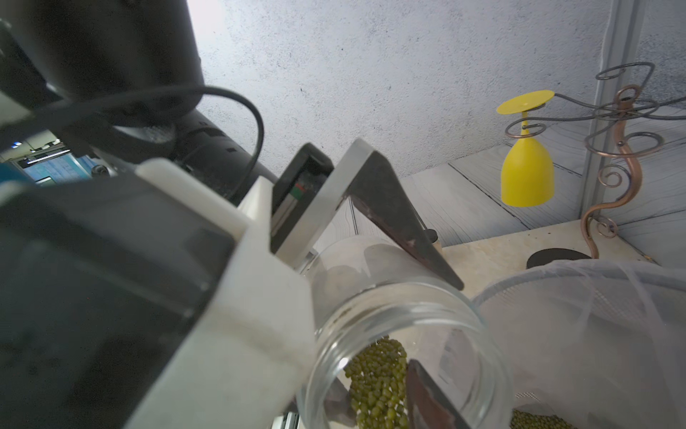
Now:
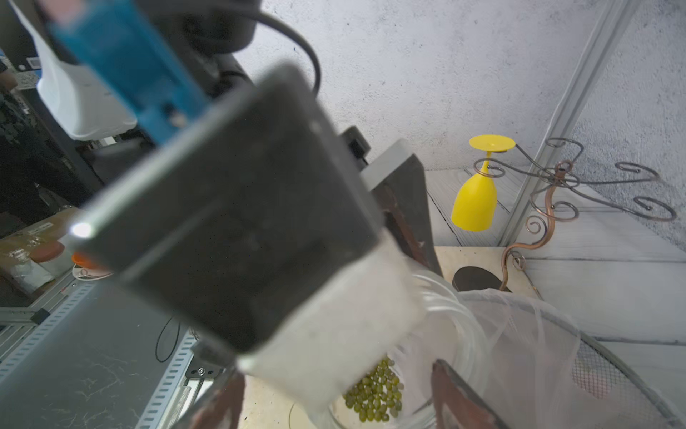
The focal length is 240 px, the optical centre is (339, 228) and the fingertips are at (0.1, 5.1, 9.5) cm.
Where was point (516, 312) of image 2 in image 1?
[601, 283]
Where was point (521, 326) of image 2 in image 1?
[617, 300]
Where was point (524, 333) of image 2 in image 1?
[625, 309]
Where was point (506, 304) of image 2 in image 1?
[583, 276]
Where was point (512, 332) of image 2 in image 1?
[606, 310]
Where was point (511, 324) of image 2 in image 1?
[602, 300]
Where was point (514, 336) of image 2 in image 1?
[611, 316]
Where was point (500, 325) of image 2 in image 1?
[584, 305]
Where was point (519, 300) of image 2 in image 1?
[601, 265]
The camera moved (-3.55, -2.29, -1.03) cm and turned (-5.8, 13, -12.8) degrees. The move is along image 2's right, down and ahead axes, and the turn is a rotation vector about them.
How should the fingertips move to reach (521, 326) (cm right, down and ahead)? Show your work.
Match in image 1: (617, 300)
Lens distortion: small
Corrected for the turn = (617, 300) rotated by (5.8, -13, 12.8) degrees = (495, 305)
Shift in x = 495 − 521 = -26 px
Pixels from centre = 495 − 339 = 156 px
Depth = (focal length × move right − pixels from centre × move ahead) / shift = (240 × (-3.55) − 156 × (-1.03)) / (-26) = (-852 − (-160.68)) / (-26) = -691.32 / (-26) = 26.6 cm
Right of the camera ≈ 20.2 cm
Down from the camera ≈ 10.1 cm
Offset = (right, down, depth) − fingertips = (20.2, 10.1, 26.6) − (0.1, 5.1, 9.5) = (20.1, 5.0, 17.1) cm
Between the fingers? no
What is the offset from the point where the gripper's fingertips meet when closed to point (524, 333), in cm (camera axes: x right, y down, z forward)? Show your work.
Match in image 1: (625, 309)
Lens distortion: small
Corrected for the turn = (625, 309) rotated by (5.8, -13, 12.8) degrees = (498, 313)
Shift in x = 498 − 524 = -26 px
Pixels from centre = 498 − 339 = 159 px
Depth = (focal length × move right − pixels from centre × move ahead) / shift = (240 × (-3.55) − 159 × (-1.03)) / (-26) = (-852 − (-163.77)) / (-26) = -688.23 / (-26) = 26.5 cm
Right of the camera ≈ 20.5 cm
Down from the camera ≈ 10.8 cm
Offset = (right, down, depth) − fingertips = (20.5, 10.8, 26.5) − (0.1, 5.1, 9.5) = (20.4, 5.7, 17.0) cm
Between the fingers? no
